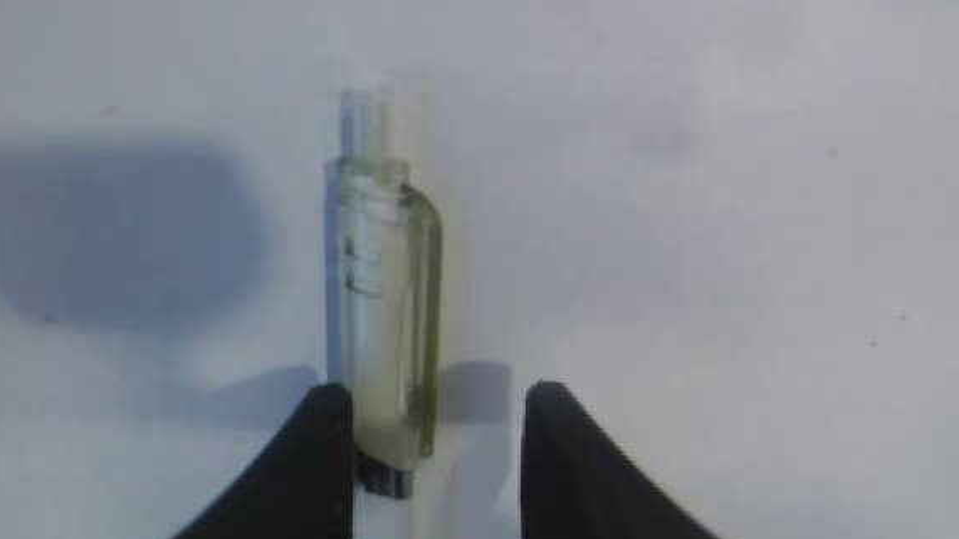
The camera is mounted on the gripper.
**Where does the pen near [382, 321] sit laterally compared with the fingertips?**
Roughly 0.8 cm left.

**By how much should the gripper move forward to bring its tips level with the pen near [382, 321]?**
0.7 cm forward.

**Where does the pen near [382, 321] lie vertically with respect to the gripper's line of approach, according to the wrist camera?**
It's 1.7 cm up.

